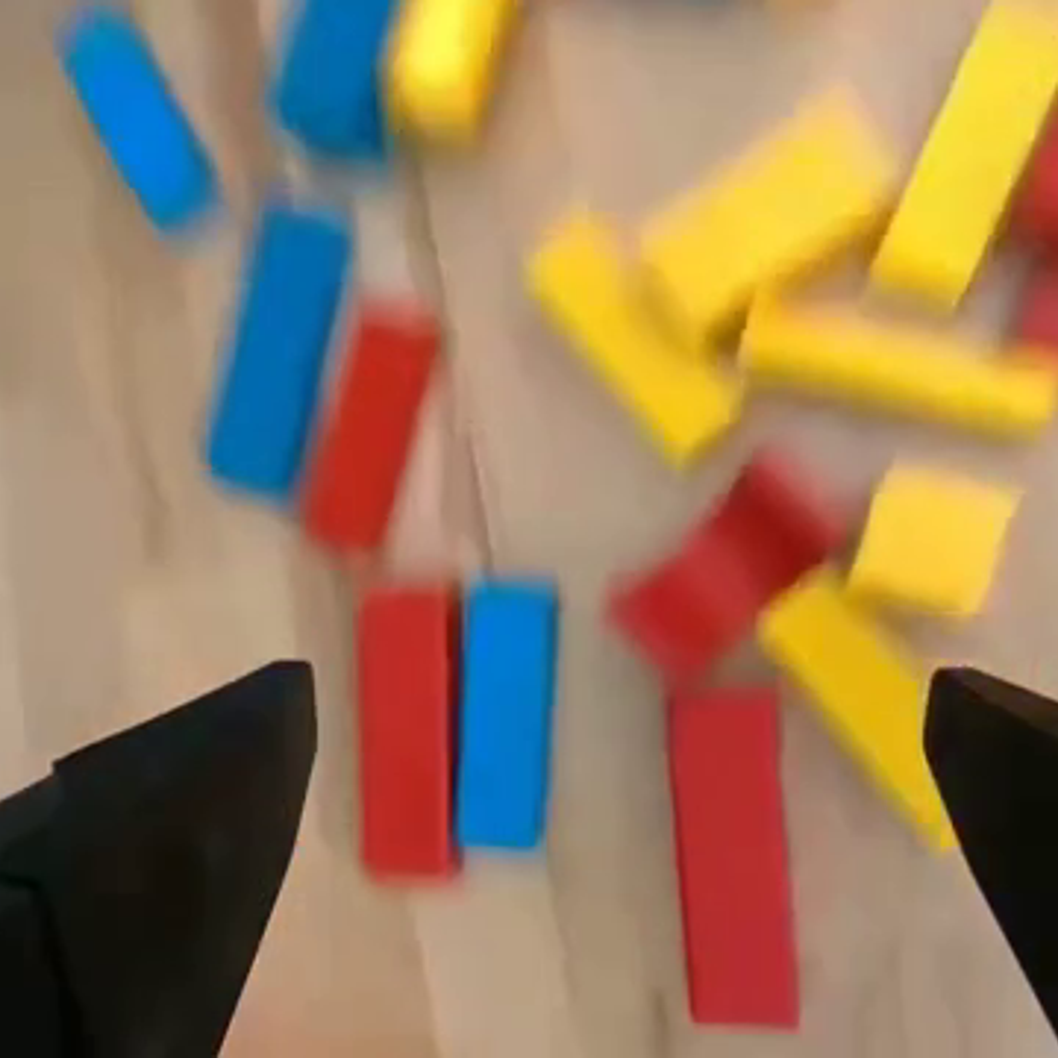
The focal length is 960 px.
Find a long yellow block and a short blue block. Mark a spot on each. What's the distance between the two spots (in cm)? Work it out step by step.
Long yellow block: pixel (1021, 57), depth ≈ 23.7 cm
Short blue block: pixel (133, 107), depth ≈ 31.7 cm
Offset across the image ≈ 25.8 cm
Depth offset = 31.7 - 23.7 = 8.0 cm
Total distance = √(offset across the image² + depth offset²) = √(25.8² + 8.0²) = 27.0 cm
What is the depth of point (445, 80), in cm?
26.9
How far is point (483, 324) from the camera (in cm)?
29.4
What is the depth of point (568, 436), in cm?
28.5
